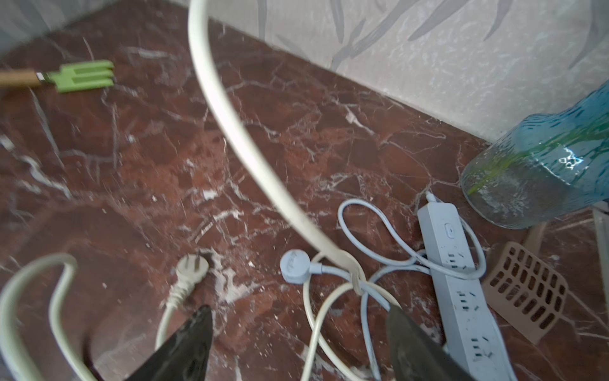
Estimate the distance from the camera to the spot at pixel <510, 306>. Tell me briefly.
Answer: It's 27.6cm away.
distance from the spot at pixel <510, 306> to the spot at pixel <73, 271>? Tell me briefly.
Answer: Roughly 55.5cm.
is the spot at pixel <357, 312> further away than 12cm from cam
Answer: Yes.
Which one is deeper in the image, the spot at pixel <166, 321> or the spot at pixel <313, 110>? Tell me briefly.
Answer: I think the spot at pixel <313, 110>.
